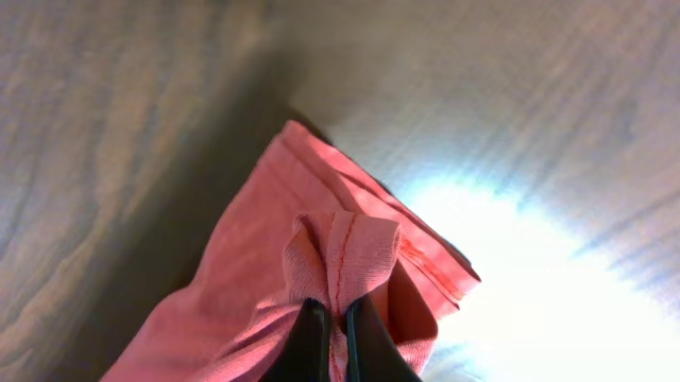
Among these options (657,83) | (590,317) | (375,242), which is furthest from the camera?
(590,317)

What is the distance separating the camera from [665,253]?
20.7 cm

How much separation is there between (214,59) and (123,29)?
45 millimetres

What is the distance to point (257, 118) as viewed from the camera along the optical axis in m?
0.181

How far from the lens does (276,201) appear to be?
0.191 meters

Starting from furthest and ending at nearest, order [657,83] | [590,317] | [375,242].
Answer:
[590,317]
[657,83]
[375,242]

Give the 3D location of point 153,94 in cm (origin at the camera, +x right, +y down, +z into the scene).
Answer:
(-9.5, -4.9, 17.7)

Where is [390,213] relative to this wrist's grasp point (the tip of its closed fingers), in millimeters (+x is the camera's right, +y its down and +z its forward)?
(31, -21, 103)

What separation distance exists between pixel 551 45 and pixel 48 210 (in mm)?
291

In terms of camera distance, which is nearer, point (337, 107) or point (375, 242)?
point (375, 242)

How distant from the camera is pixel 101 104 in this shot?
0.180 metres

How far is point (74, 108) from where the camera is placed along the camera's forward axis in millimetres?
181

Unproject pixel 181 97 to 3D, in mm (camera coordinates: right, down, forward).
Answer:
(-81, -48, 178)

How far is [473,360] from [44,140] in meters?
0.303

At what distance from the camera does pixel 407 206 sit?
199mm

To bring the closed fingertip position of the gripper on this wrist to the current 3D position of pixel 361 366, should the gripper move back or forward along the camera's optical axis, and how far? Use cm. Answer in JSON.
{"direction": "back", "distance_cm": 3.5}

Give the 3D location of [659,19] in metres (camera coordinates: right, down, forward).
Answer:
(0.150, -0.079, 0.160)

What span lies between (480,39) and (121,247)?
235 mm

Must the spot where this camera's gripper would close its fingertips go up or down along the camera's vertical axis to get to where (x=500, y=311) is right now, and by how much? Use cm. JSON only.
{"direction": "down", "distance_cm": 4.6}

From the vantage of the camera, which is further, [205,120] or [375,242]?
[205,120]

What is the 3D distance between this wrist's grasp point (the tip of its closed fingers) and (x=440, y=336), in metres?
0.171

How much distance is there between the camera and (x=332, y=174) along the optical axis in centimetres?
18.7

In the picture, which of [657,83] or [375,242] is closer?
[375,242]

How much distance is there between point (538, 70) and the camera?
0.169 meters

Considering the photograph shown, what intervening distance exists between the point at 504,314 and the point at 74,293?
286 mm

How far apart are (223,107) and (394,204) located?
10.7 cm

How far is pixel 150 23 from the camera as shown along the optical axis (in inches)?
6.49
